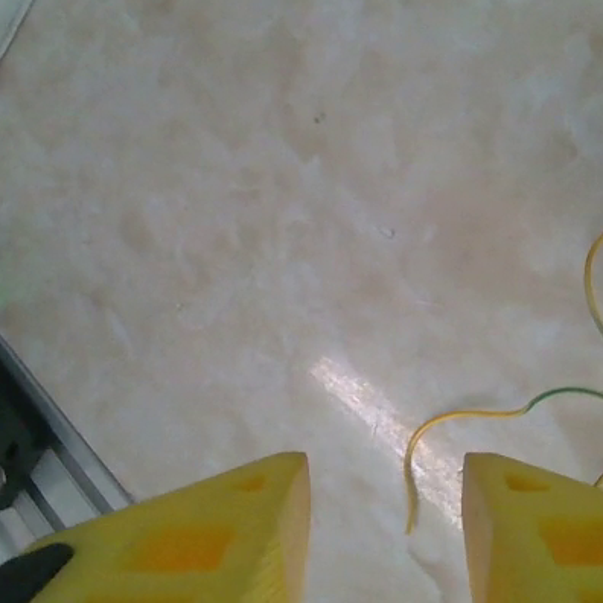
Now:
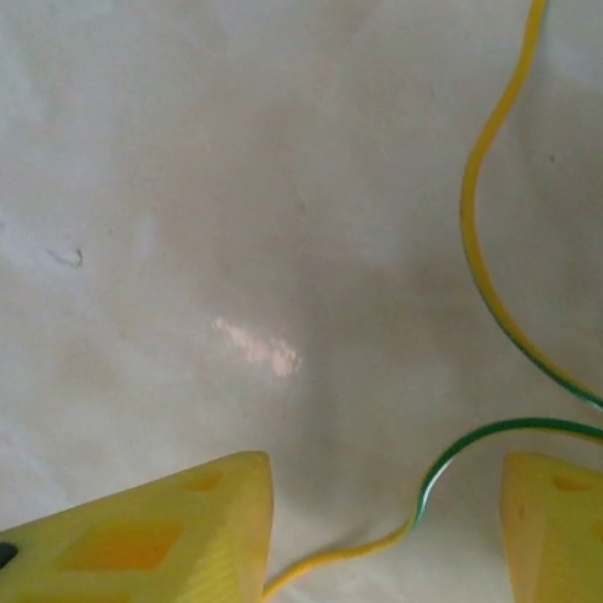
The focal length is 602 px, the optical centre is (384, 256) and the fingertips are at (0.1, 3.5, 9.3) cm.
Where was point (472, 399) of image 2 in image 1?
[565, 341]
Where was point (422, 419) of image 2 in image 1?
[538, 347]
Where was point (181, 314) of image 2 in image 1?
[434, 272]
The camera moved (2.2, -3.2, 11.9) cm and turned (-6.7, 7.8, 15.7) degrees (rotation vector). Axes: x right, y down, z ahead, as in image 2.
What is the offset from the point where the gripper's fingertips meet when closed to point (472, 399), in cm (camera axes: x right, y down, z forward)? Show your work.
Same point in image 1: (565, 341)
Lens distortion: small
Corrected for the turn = (565, 341) rotated by (6.7, -7.8, -15.7) degrees = (485, 230)
Parallax in y = 230 - 399 = -169 px
Pixels from centre = 230 - 256 = -26 px
Depth = (focal length * move down - pixels from centre * move ahead) / parallax = (602 * (-3.2) - (-26) * 11.9) / (-169) = (-1926.4 - (-309.4)) / (-169) = -1617 / (-169) = 9.6 cm
Right of the camera = (x - centre x) * depth / focal length = (472 - 384) * 9.6 / 602 = 1.4 cm
Down from the camera = (y - centre y) * depth / focal length = (399 - 256) * 9.6 / 602 = 2.3 cm
Offset = (right, down, depth) - fingertips = (1.4, 2.3, 9.6) - (0.1, 3.5, 9.3) = (1.3, -1.2, 0.3) cm
If I closed now, would that point be between the fingertips? maybe
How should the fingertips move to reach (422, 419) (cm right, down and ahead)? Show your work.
Same point in image 1: (538, 347)
Lens distortion: small
Corrected for the turn = (538, 347) rotated by (6.7, -7.8, -15.7) degrees = (462, 243)
Parallax in y = 243 - 419 = -176 px
Pixels from centre = 243 - 256 = -13 px
Depth = (focal length * move down - pixels from centre * move ahead) / parallax = (602 * (-3.2) - (-13) * 11.9) / (-176) = (-1926.4 - (-154.7)) / (-176) = -1771.7 / (-176) = 10.1 cm
Right of the camera = (x - centre x) * depth / focal length = (422 - 384) * 10.1 / 602 = 0.6 cm
Down from the camera = (y - centre y) * depth / focal length = (419 - 256) * 10.1 / 602 = 2.7 cm
Offset = (right, down, depth) - fingertips = (0.6, 2.7, 10.1) - (0.1, 3.5, 9.3) = (0.5, -0.8, 0.8) cm
If I closed now, would that point be between the fingertips? maybe
